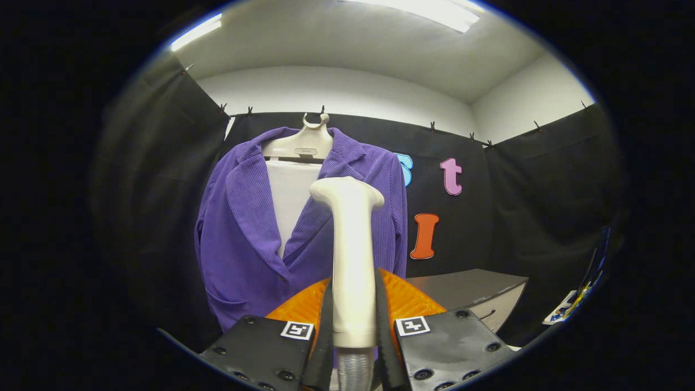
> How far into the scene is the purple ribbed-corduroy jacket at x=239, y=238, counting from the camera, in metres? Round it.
0.29 metres
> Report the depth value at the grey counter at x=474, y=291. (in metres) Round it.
0.40 metres
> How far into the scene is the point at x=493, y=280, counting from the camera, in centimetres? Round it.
46 centimetres
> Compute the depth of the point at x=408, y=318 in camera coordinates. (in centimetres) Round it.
6 centimetres
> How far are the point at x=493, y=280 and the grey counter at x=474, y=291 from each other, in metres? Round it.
0.17 metres
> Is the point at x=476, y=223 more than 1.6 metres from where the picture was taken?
no
